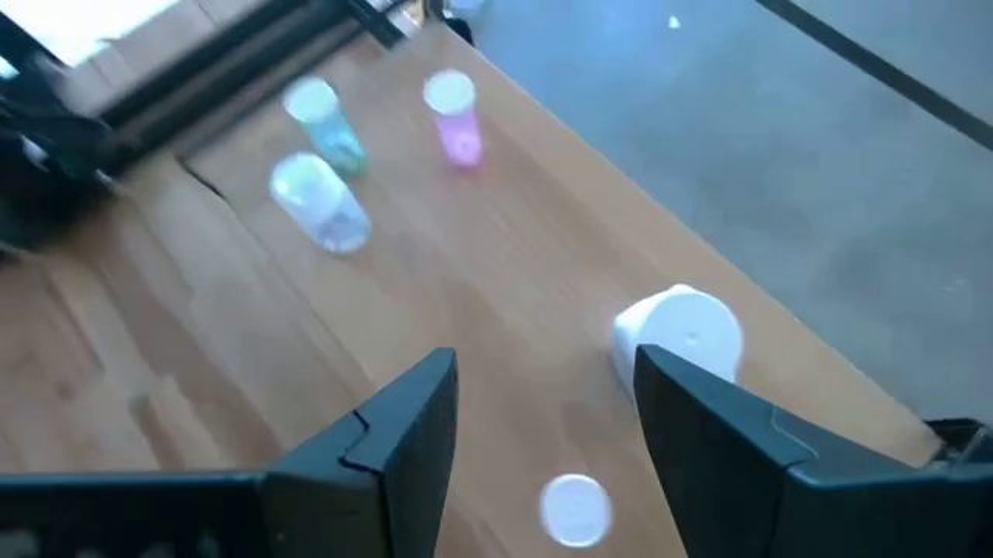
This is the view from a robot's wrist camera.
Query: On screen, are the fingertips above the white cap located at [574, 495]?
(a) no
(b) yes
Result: b
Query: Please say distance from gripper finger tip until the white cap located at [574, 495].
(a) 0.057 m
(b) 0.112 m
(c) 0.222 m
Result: b
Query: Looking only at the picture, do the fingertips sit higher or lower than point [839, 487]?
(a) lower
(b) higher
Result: b
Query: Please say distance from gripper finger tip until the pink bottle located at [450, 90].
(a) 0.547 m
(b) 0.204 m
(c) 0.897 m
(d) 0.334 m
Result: b
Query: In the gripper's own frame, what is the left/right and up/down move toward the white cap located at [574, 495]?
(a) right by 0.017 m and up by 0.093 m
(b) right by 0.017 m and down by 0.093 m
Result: b
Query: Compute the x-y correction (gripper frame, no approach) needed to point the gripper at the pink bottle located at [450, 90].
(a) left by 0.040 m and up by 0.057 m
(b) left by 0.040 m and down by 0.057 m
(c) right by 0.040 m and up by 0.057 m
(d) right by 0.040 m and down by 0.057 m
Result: a
